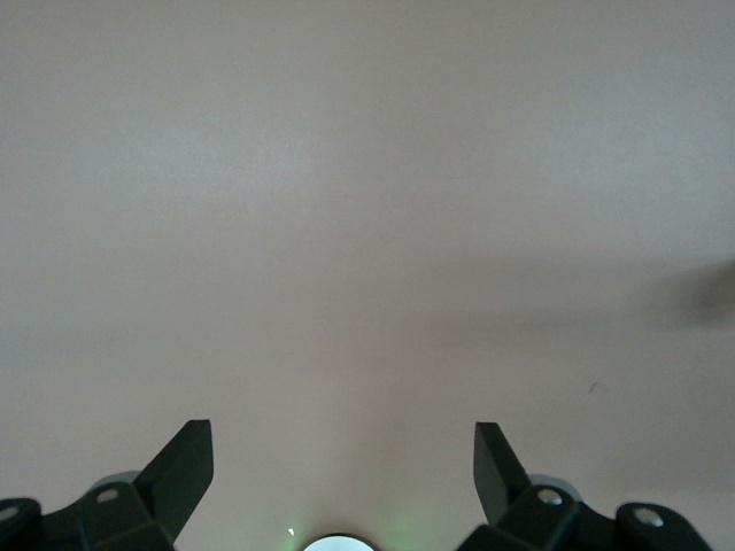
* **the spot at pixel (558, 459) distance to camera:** 27.1 inches
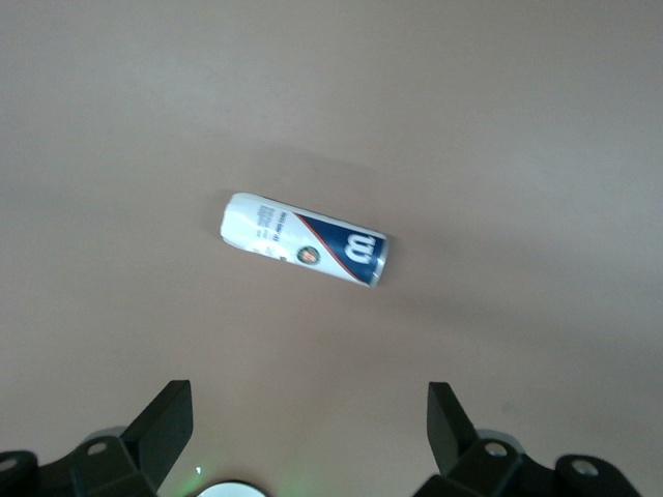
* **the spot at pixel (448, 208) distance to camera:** 22.5 inches
